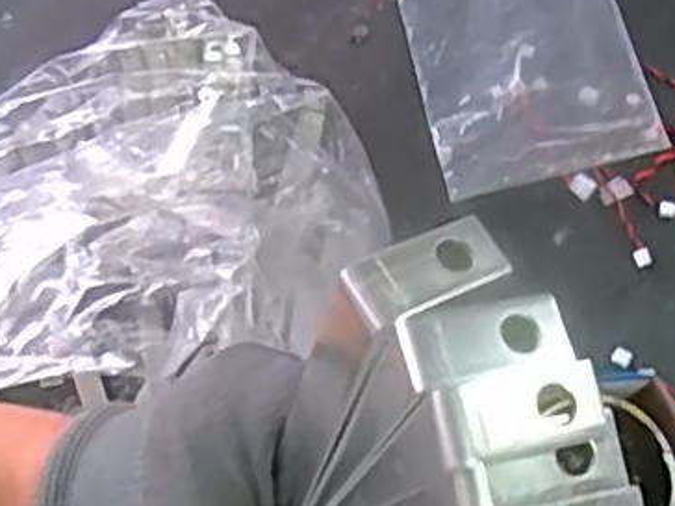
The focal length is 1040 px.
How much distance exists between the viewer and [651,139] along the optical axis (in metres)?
0.684

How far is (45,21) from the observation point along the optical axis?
0.772m

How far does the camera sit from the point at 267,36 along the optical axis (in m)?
0.760

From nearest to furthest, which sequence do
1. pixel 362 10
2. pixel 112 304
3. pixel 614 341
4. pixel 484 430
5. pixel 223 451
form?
pixel 484 430 < pixel 223 451 < pixel 112 304 < pixel 614 341 < pixel 362 10

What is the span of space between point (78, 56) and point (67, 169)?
150 millimetres

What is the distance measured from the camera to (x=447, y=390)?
0.195 metres

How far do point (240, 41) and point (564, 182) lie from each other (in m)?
0.241

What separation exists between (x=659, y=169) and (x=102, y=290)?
1.239 feet

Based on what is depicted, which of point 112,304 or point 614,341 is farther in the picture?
point 614,341

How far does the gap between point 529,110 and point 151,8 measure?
0.274 metres

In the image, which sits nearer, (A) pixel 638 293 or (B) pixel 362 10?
(A) pixel 638 293

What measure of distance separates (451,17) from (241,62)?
15.6 centimetres

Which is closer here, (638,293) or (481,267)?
(481,267)

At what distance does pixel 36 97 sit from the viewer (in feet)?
2.317

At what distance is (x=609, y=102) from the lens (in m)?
0.695

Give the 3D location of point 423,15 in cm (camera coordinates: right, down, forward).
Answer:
(6.2, -17.2, 74.3)

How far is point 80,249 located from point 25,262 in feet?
0.106

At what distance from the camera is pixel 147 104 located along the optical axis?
0.683 metres

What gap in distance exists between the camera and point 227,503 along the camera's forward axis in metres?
0.286

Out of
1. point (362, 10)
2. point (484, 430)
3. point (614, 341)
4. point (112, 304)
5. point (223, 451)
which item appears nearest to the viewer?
point (484, 430)

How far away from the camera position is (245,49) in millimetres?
713

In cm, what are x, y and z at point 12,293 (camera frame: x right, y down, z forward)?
(-15.7, 1.9, 52.0)

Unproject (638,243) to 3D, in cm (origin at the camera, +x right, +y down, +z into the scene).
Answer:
(19.8, -0.6, 67.2)
